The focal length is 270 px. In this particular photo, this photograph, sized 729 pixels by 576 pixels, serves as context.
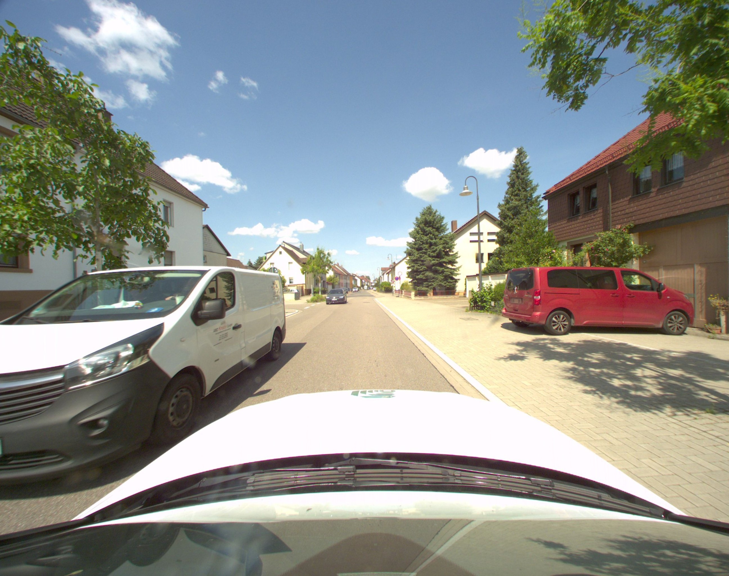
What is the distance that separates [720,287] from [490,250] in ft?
97.4

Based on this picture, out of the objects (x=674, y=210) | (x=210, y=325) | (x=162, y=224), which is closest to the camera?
(x=210, y=325)

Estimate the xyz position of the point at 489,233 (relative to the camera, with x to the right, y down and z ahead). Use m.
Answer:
(16.17, -7.08, 36.81)

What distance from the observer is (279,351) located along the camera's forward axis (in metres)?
6.22

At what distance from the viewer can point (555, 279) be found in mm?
7488

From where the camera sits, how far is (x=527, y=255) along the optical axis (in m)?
14.1

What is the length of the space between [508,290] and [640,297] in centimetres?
325

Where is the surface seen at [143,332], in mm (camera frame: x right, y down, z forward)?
(-2315, 470, 2798)

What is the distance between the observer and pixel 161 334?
2.88 metres

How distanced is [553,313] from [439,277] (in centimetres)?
2338

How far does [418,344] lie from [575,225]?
36.2 feet

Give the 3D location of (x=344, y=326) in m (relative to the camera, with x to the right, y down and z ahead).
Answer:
(-1.00, 1.58, 10.83)

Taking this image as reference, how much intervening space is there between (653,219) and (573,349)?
24.6 ft

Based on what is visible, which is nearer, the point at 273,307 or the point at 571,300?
the point at 273,307

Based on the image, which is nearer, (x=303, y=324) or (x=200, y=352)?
(x=200, y=352)

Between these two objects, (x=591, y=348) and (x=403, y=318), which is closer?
(x=591, y=348)

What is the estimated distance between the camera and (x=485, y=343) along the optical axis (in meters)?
6.89

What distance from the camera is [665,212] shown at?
9058 millimetres

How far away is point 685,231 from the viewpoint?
28.9 ft

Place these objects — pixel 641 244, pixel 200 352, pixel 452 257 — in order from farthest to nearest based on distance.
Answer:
pixel 452 257
pixel 641 244
pixel 200 352

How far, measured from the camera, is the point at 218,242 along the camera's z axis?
131 feet

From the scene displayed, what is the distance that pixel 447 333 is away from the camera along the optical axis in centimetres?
853

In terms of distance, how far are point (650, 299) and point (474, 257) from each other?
3002 cm
